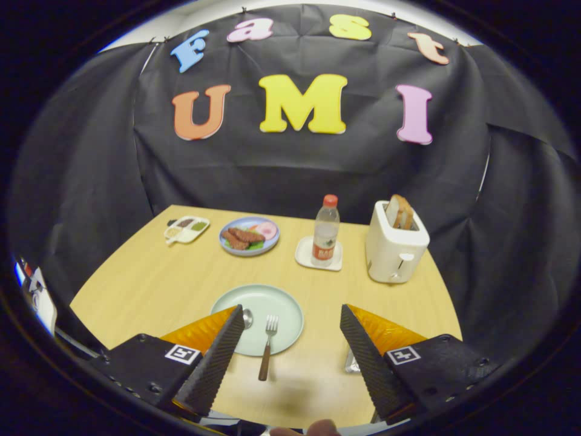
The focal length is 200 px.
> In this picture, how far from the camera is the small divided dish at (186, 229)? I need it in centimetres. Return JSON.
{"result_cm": 64.6}
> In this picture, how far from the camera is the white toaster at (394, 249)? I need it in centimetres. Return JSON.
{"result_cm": 38.3}
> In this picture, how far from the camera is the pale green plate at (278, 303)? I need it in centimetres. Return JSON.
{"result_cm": 39.4}
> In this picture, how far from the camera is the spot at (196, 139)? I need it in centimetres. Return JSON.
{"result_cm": 74.7}
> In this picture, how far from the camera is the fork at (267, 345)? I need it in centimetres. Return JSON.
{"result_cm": 28.2}
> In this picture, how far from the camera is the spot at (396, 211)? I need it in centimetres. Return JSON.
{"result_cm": 43.8}
